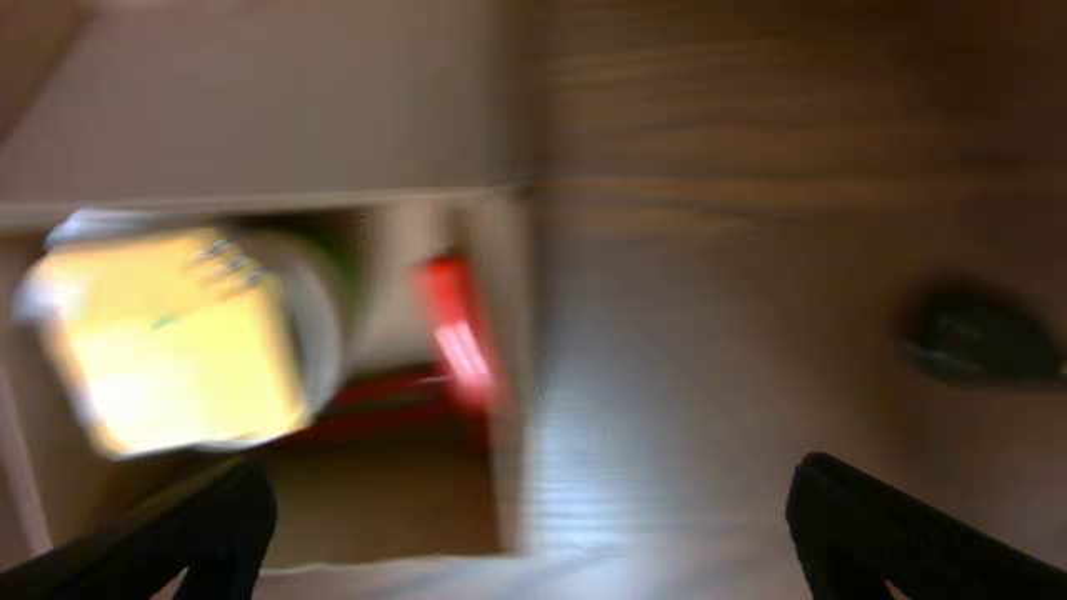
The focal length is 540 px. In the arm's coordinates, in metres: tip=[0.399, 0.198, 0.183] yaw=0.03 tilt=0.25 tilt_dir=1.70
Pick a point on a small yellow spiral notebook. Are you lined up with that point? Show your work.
Small yellow spiral notebook: at (169, 344)
Going straight down, the gripper lands at: (540, 299)
Gap right in the image ≈ -0.130 m
Gap up in the image ≈ 0.001 m
Image right, in the arm's axes = (cos(yaw), sin(yaw)) = (cos(0.03), sin(0.03)) = (1.000, 0.030)
Image up, in the arm's axes = (-sin(yaw), cos(yaw)) = (-0.030, 1.000)
Move = gap right × image right + gap up × image up = -0.130 × (1.000, 0.030) + 0.001 × (-0.030, 1.000) = (-0.130, -0.003) m
New position = tip + move = (0.399, 0.198) + (-0.130, -0.003) = (0.269, 0.195) m
Distance to move = √((-0.130)² + (-0.003)²) = 0.130 m
Lined up (within 0.02 m)? 0.130 ≥ 0.02, so no
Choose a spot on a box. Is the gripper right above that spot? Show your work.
Box: at (269, 107)
Going straight down, the gripper lands at: (540, 299)
Gap right in the image ≈ -0.104 m
Gap up in the image ≈ 0.086 m
Image right, in the arm's axes = (cos(yaw), sin(yaw)) = (cos(0.03), sin(0.03)) = (1.000, 0.030)
Image up, in the arm's axes = (-sin(yaw), cos(yaw)) = (-0.030, 1.000)
Move = gap right × image right + gap up × image up = -0.104 × (1.000, 0.030) + 0.086 × (-0.030, 1.000) = (-0.107, 0.083) m
New position = tip + move = (0.399, 0.198) + (-0.107, 0.083) = (0.292, 0.281) m
Distance to move = √((-0.107)² + 0.083²) = 0.135 m
Lined up (within 0.02 m)? 0.135 ≥ 0.02, so no
